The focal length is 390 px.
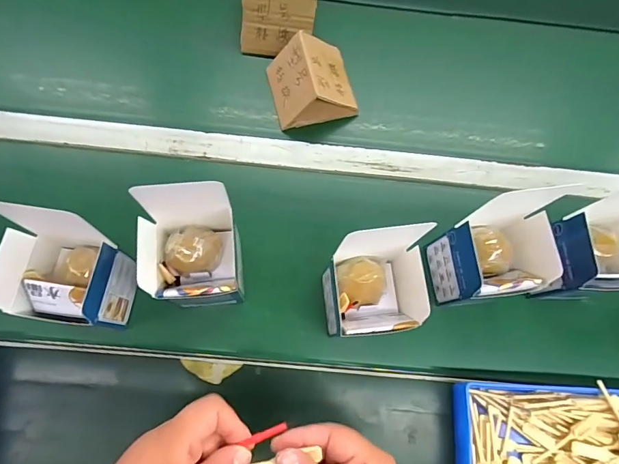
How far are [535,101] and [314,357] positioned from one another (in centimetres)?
117.8

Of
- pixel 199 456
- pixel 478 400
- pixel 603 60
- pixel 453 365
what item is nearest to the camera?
pixel 199 456

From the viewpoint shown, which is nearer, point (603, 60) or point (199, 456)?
point (199, 456)

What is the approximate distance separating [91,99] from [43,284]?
0.29 metres

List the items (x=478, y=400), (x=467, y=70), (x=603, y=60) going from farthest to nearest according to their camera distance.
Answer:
(x=467, y=70), (x=603, y=60), (x=478, y=400)

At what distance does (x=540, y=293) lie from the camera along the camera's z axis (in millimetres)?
496

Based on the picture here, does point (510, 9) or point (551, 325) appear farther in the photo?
point (510, 9)

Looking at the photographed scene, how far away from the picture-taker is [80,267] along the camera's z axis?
0.39 m

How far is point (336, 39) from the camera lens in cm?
145.7

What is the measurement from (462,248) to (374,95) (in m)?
1.24

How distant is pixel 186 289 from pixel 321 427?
18.1 centimetres

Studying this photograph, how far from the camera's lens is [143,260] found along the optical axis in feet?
1.26

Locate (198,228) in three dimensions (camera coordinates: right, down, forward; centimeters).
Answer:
(-12.1, -0.3, 42.7)

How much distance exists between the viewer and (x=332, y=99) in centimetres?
52.3

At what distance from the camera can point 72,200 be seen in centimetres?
61.5

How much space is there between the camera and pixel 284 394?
0.46 meters

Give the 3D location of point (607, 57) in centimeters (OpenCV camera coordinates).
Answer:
(79.9, -46.9, 108.2)

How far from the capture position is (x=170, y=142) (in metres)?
0.53

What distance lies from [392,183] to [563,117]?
38.85 inches

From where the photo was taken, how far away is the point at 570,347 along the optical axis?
51.6 centimetres

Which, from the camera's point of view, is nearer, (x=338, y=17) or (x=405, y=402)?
(x=405, y=402)

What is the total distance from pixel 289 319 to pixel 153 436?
241mm

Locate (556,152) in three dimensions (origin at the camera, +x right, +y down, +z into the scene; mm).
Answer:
(775, -250, 1260)
